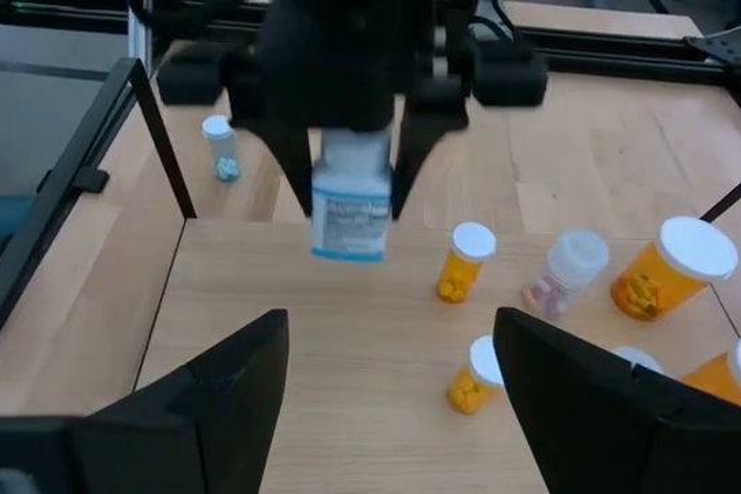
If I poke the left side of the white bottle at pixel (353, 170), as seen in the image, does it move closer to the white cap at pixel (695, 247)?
Yes
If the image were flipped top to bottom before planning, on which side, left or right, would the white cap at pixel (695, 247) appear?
Right
